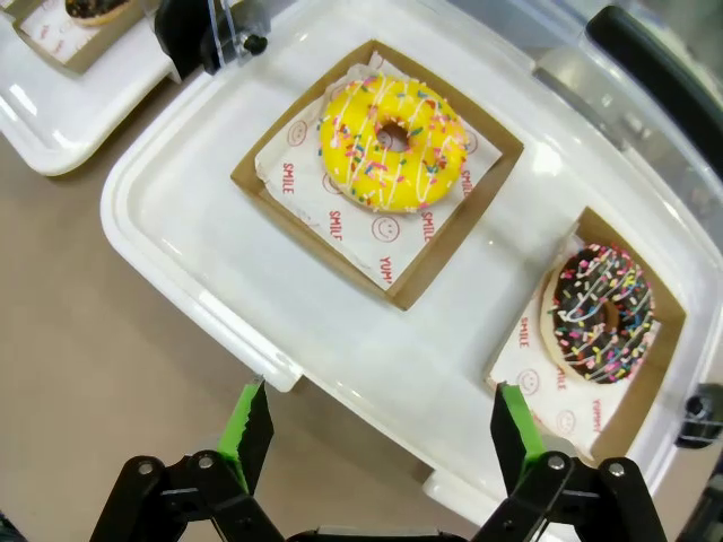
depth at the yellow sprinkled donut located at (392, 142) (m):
0.258
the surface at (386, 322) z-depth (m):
0.253
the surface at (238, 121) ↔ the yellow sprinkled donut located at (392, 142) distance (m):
0.104
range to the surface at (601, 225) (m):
0.249
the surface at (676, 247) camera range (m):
0.294
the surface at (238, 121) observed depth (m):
0.254
